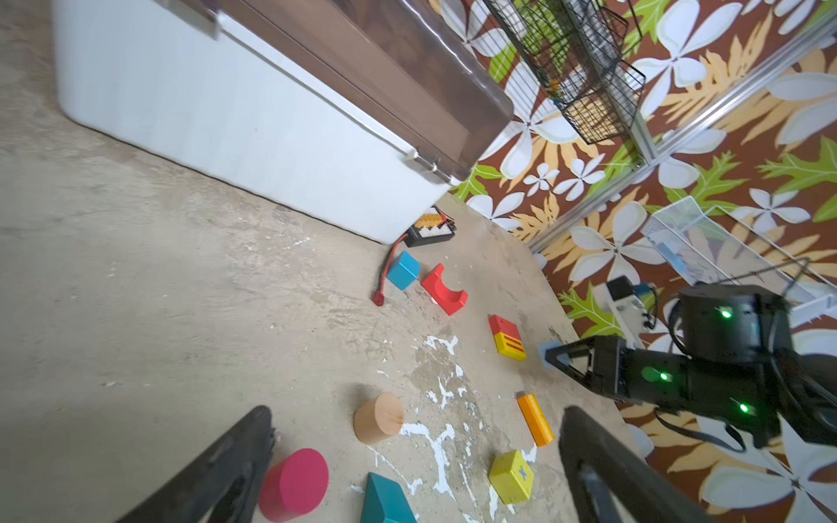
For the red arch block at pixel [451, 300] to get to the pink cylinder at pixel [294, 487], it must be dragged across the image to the left.
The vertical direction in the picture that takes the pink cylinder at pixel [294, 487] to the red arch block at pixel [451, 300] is up.
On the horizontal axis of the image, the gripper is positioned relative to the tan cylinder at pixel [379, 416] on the right.
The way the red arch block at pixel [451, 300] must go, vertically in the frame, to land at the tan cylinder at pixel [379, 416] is down.
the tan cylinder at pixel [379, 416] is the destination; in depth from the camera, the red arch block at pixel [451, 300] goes closer
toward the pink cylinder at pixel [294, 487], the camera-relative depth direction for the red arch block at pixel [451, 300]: closer
